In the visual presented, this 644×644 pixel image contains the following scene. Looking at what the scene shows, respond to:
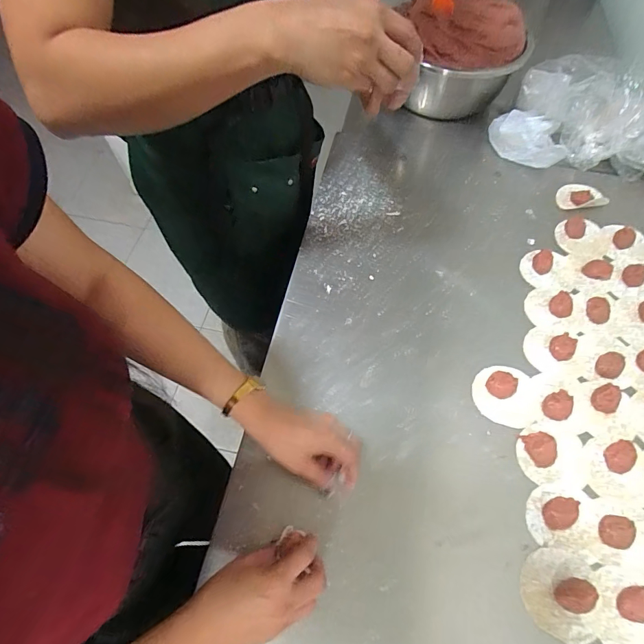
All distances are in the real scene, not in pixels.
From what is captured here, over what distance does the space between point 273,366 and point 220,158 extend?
312 millimetres

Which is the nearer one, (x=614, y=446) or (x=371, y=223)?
(x=614, y=446)

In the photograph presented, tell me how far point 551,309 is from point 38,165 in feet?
2.025

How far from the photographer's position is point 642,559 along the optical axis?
1.401 ft

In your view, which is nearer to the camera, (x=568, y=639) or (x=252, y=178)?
(x=568, y=639)

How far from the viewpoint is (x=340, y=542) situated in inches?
17.40

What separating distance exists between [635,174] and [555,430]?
20.31 inches

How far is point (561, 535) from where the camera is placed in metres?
0.440

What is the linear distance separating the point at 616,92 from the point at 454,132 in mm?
265

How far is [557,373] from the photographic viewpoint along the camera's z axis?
53.0 cm

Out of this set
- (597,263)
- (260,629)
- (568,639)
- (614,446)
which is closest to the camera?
(260,629)

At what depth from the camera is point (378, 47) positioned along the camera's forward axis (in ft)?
1.157

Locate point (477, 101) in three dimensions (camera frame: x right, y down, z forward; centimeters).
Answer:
(29.3, -41.5, 72.7)

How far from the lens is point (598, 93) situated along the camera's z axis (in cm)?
63.7

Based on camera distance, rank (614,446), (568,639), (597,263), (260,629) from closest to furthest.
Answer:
(260,629), (568,639), (614,446), (597,263)

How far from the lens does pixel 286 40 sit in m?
0.343

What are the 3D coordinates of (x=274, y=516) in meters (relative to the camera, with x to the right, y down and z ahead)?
(-0.053, 0.219, 0.454)

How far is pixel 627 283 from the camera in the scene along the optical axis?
58.9 cm

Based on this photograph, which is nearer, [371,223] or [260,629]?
[260,629]

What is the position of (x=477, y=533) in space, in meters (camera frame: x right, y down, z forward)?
(0.175, 0.237, 0.443)

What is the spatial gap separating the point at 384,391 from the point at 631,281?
42.5 cm

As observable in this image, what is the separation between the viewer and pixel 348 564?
17.00 inches

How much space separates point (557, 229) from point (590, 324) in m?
0.177
